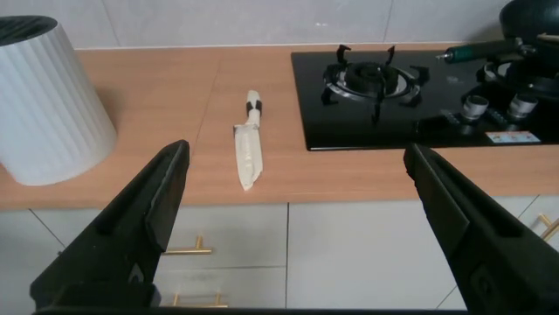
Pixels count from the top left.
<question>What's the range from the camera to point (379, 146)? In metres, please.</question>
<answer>Close to 0.495 metres.</answer>
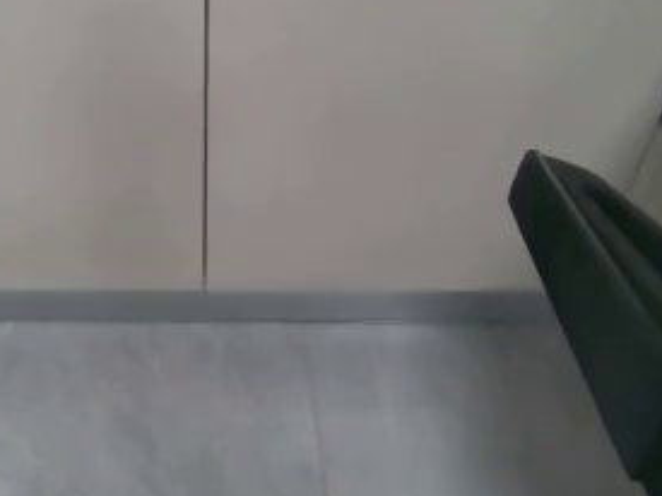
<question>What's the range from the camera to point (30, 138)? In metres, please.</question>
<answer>Close to 0.702 metres.</answer>
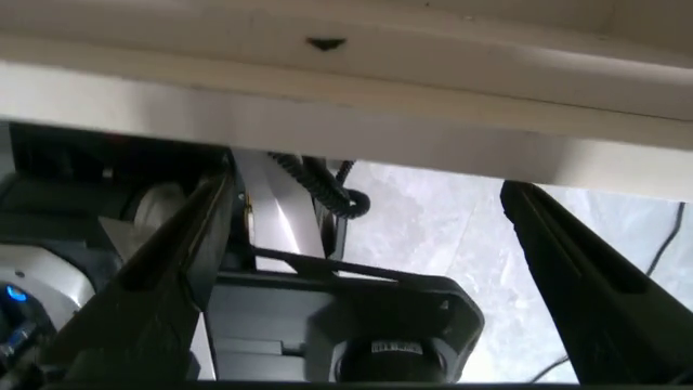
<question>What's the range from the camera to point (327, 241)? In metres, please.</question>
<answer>Close to 0.598 metres.</answer>
